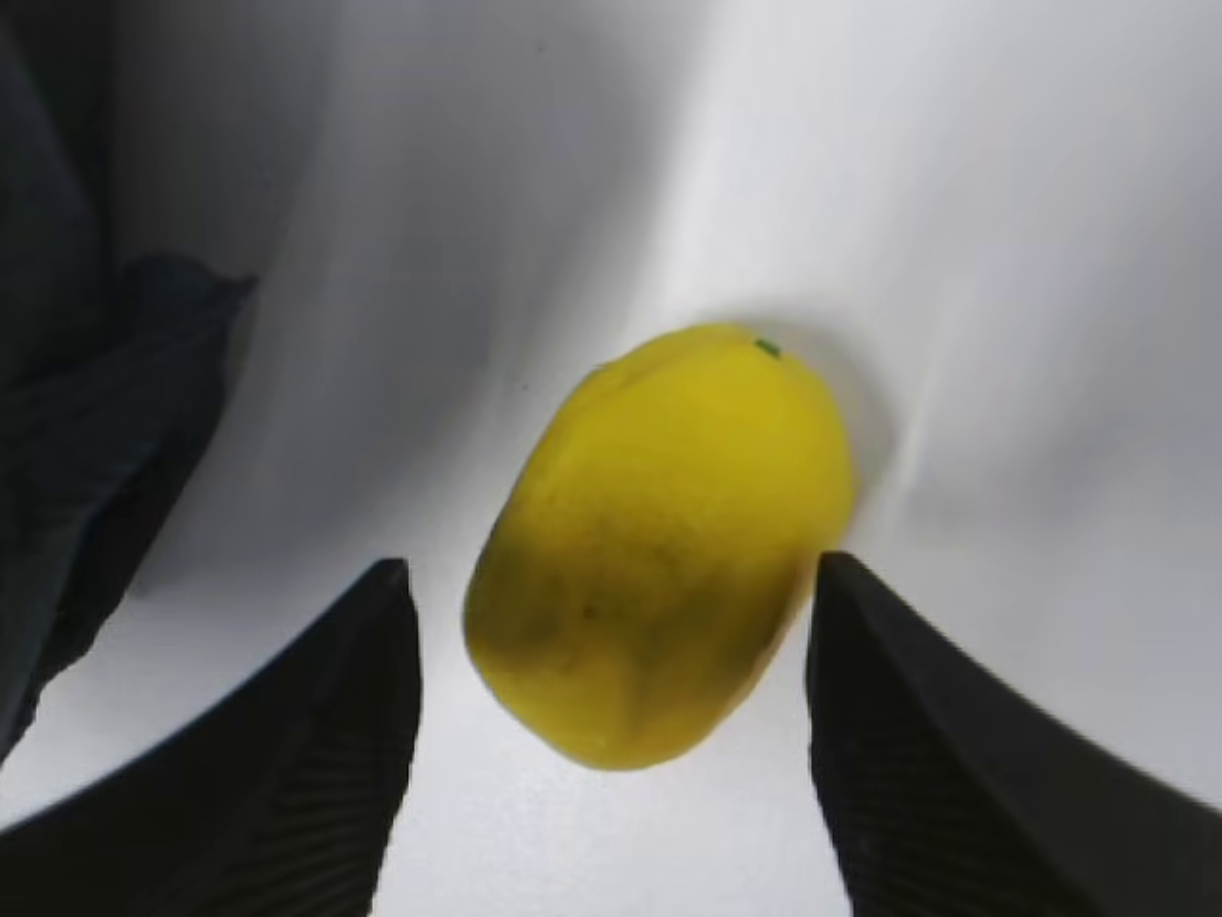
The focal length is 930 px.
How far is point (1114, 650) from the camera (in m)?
0.146
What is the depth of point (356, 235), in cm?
17.8
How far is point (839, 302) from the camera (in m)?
0.151
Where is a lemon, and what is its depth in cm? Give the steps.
Position in the image: (680, 497)
Opposite edges: (527, 461), (790, 624)
Apparent size = √((790 − 527)² + (624 − 461)²) = 309 px
True size ≈ 4.3 cm
Distance = focal length × true size ÷ apparent size = 930 × 4.3 ÷ 309 = 12.9 cm
